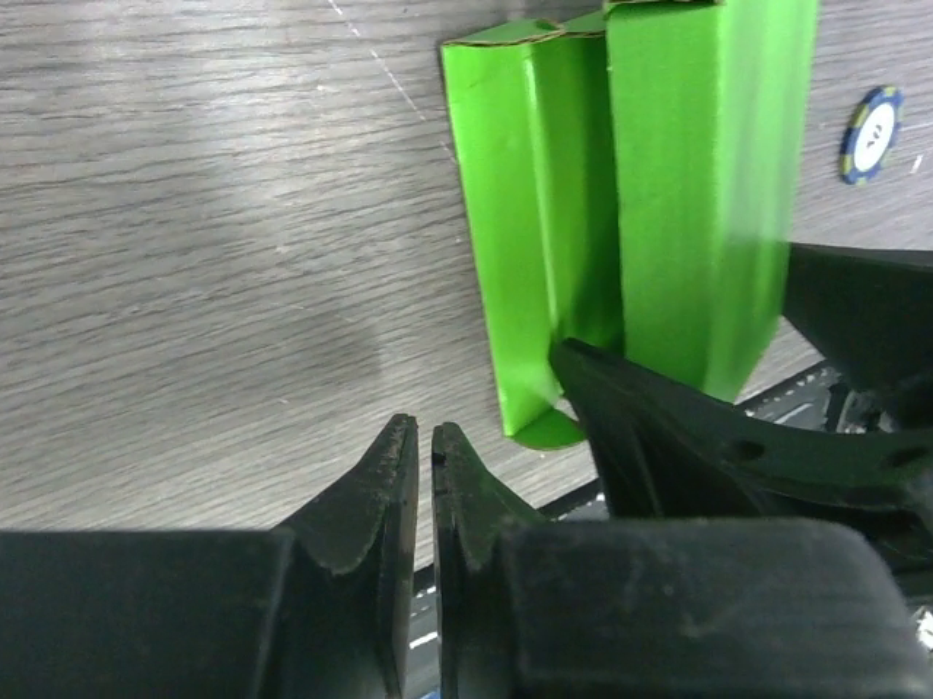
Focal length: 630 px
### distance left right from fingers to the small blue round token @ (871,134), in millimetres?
It's 185 mm to the right.

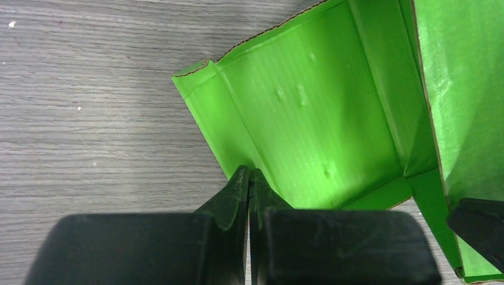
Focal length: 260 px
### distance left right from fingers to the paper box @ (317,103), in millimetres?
It's 40 mm to the right.

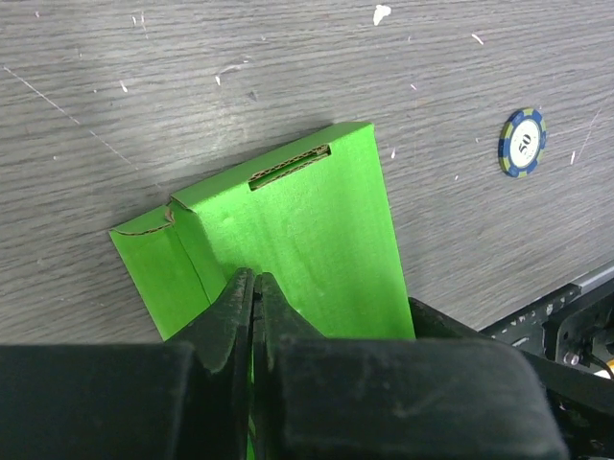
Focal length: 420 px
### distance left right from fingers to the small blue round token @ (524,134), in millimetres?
It's 158 mm to the right.

